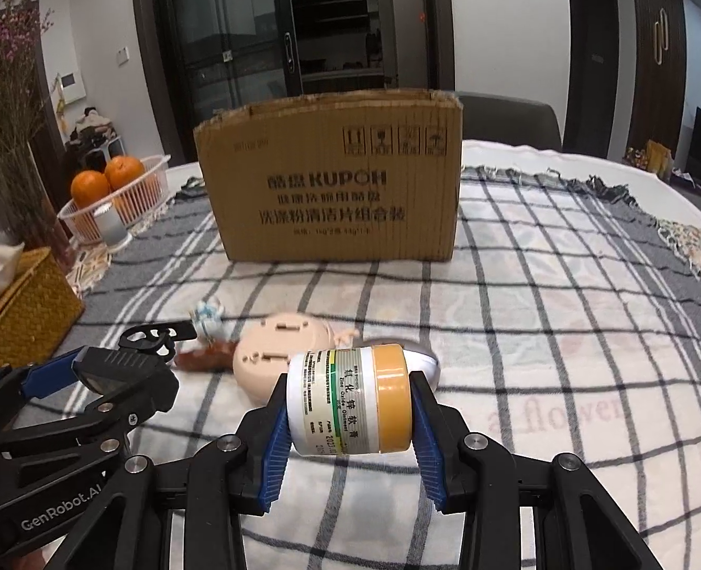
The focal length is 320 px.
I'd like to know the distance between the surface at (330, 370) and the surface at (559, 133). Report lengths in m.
roughly 0.863 meters

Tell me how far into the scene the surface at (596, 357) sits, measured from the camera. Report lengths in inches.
roughly 7.9 inches

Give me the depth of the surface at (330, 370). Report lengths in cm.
roughly 10.0 centimeters

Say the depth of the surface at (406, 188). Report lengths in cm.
roughly 25.7 centimeters

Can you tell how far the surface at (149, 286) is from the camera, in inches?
roughly 12.9 inches

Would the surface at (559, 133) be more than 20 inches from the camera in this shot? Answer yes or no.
yes

